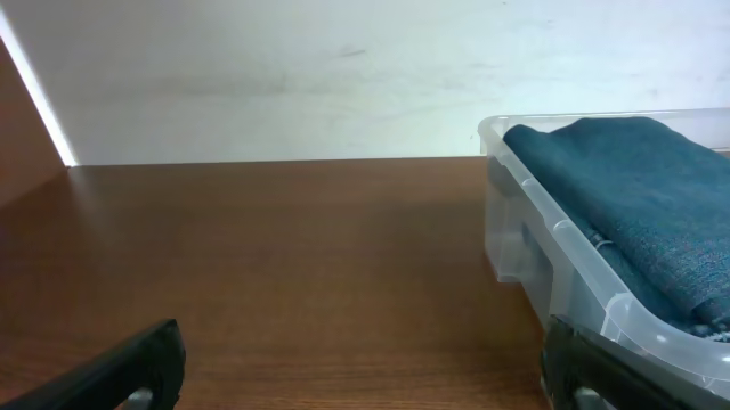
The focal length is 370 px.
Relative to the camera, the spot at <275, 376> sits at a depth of 28.2 cm.
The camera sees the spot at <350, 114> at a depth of 60.7 cm.
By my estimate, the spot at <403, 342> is 30.4 cm from the camera.
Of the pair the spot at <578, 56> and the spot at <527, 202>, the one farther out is the spot at <578, 56>.
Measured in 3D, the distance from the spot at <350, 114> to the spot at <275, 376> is 43.1 cm.
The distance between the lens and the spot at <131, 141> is 65.1 cm.
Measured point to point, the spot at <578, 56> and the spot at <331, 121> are 38.8 cm apart.
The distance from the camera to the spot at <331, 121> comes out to 61.4 cm.
